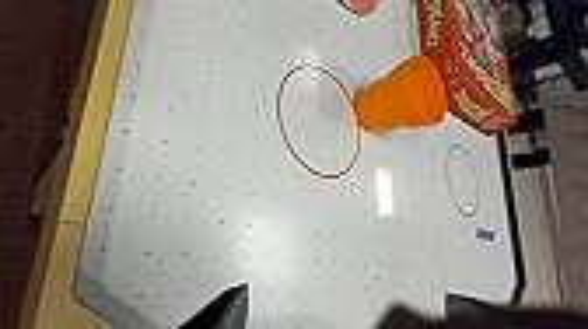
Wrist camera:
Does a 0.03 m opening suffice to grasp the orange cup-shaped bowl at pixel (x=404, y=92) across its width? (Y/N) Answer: N.
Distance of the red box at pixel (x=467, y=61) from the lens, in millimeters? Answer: About 522 mm.
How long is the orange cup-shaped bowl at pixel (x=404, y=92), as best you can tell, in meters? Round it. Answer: About 0.10 m.
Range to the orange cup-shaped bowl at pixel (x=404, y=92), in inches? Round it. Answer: About 13 in.
